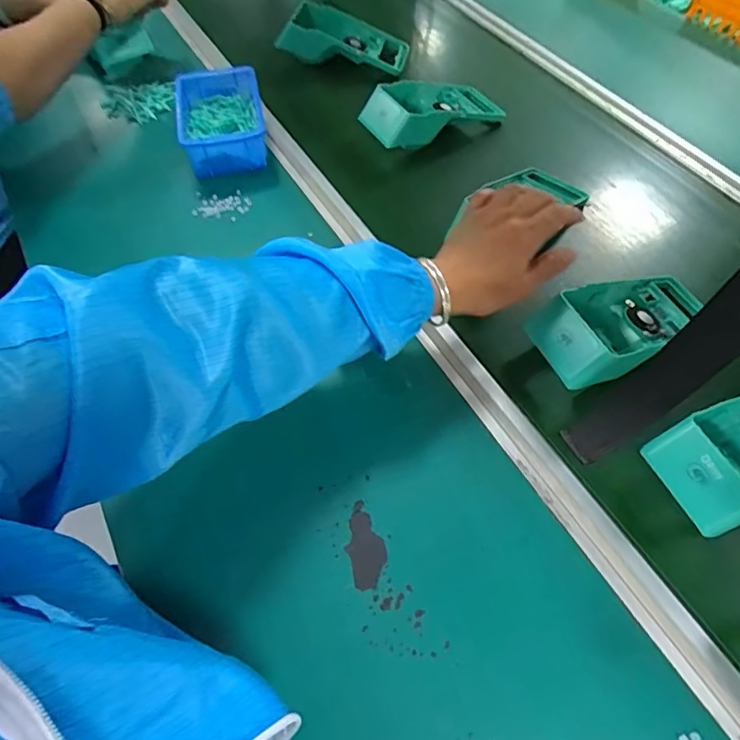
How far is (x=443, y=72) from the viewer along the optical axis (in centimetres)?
113.2

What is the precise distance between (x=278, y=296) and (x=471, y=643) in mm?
268

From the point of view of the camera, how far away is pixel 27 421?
244mm

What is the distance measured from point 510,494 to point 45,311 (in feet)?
1.106

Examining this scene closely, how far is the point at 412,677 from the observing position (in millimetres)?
340

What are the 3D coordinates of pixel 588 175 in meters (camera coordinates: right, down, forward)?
(0.592, -0.526, 1.404)

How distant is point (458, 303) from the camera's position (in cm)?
41.4

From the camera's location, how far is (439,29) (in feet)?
3.314

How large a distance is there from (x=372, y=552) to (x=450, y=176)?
50.1 cm

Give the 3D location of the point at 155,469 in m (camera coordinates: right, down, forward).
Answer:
(-0.143, 0.067, 0.346)

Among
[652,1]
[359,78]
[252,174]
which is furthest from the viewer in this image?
[652,1]

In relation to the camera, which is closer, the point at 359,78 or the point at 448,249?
the point at 448,249

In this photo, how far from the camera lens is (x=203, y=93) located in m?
0.646

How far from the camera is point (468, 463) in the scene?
41.7 centimetres

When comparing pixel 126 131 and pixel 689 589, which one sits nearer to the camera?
pixel 689 589

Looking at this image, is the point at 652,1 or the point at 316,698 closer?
the point at 316,698

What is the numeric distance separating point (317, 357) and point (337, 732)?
9.53 inches

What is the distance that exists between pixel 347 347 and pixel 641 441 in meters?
0.247

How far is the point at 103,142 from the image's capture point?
0.656 metres

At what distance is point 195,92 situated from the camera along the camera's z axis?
2.120 feet

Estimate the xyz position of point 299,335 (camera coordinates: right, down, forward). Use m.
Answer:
(-0.048, -0.023, 0.356)

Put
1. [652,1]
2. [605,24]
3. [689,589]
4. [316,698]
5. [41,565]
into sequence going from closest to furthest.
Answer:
[41,565] → [316,698] → [689,589] → [652,1] → [605,24]

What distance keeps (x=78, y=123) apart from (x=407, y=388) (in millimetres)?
570
